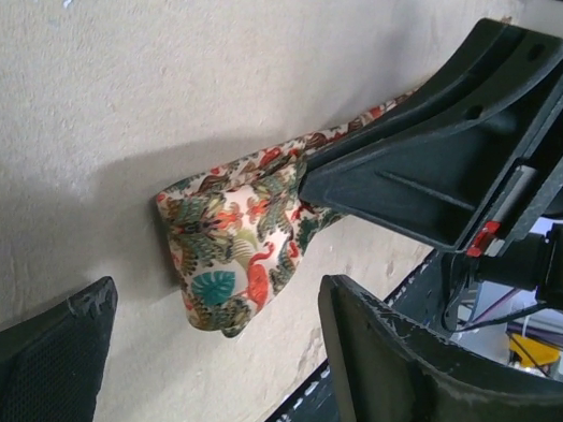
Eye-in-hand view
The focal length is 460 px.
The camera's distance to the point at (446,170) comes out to 8 inches.
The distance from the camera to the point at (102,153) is 6 inches.
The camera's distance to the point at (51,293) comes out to 5 inches.
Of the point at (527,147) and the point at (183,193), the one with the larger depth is the point at (527,147).
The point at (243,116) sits 8 inches from the camera.
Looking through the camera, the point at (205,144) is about 7 inches away.
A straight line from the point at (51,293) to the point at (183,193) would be 2 inches long.
